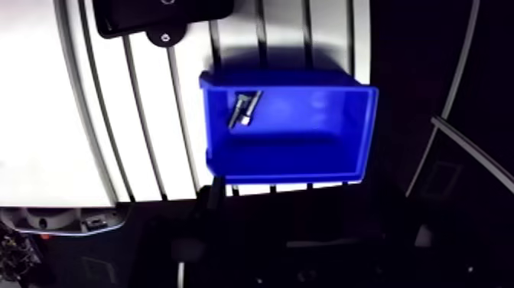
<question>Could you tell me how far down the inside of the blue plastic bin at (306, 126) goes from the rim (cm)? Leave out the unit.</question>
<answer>7</answer>
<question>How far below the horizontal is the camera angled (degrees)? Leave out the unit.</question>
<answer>62</answer>
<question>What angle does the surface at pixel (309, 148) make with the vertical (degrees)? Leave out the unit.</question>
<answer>6</answer>
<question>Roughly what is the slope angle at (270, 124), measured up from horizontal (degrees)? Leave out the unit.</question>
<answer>2</answer>
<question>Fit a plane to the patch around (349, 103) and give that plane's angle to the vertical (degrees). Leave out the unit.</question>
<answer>1</answer>
